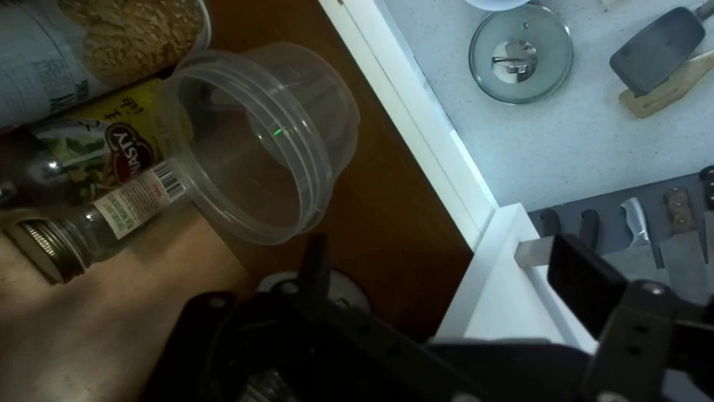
real distance the can @ [55, 55] to the bottle @ [139, 201]: 14.0 cm
greater camera distance (the yellow-labelled package @ [90, 139], the can @ [55, 55]): the yellow-labelled package
the spot at [173, 138] z-depth: 26.3 cm
distance camera to the bottle @ [139, 201]: 32.3 cm
spatial distance the spot at [683, 248] to the spot at [462, 293]: 48.4 cm
